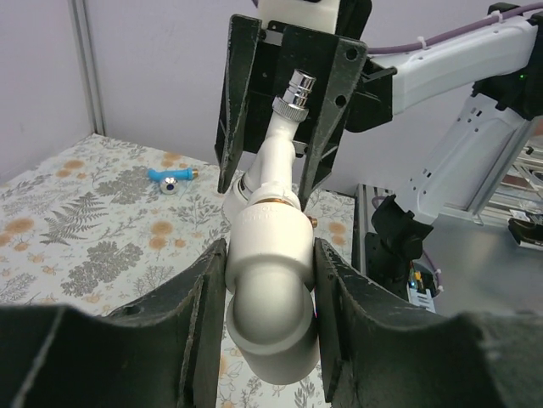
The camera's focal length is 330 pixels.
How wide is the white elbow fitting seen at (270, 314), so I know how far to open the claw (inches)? 1.1 inches
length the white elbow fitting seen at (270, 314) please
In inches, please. 2.9 inches
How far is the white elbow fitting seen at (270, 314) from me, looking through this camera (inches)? 4.4 inches
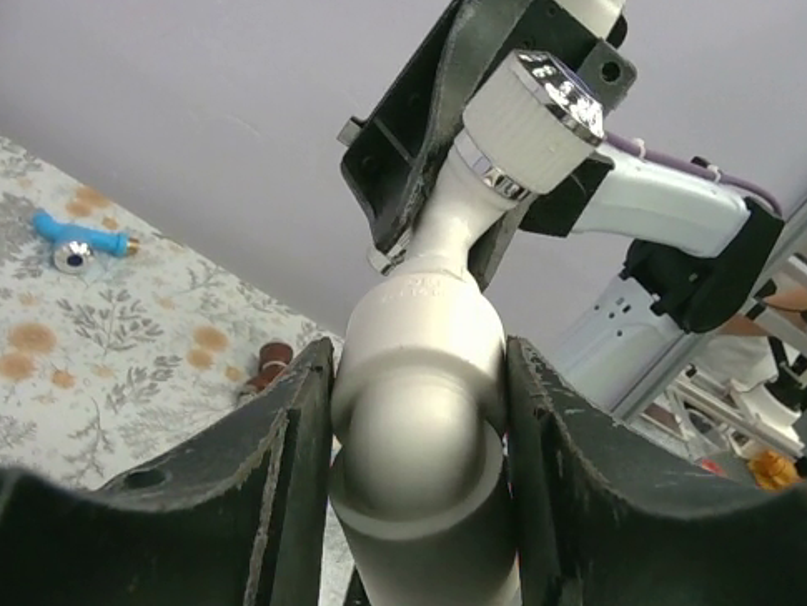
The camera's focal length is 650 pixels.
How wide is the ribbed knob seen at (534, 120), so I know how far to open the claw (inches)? 1.4 inches
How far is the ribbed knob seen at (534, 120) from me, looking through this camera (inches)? 7.0 inches
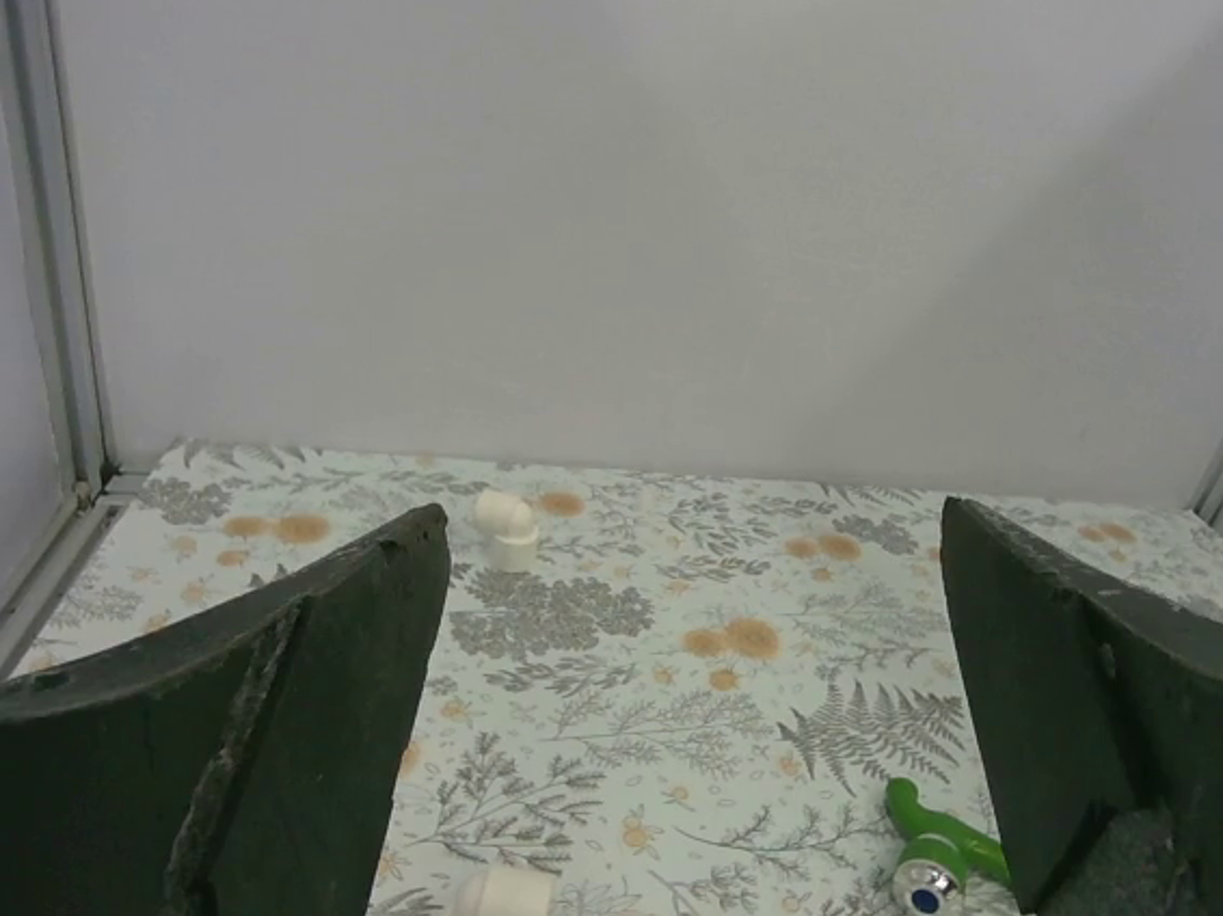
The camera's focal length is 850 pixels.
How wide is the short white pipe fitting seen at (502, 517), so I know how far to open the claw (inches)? 1.7 inches
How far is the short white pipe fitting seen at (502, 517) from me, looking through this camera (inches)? 25.6 inches
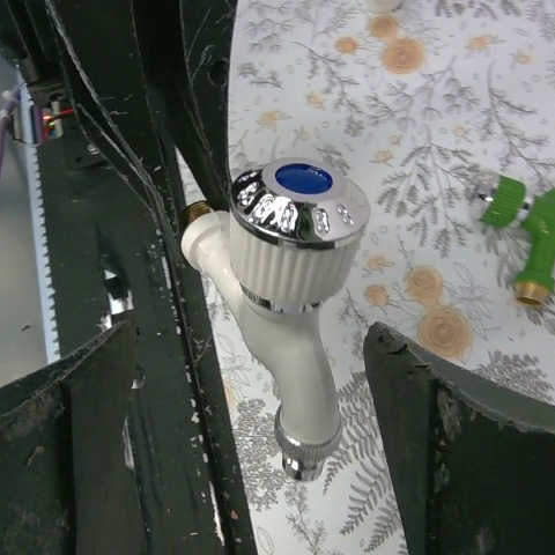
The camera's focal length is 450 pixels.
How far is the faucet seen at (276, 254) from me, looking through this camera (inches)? 4.5 inches
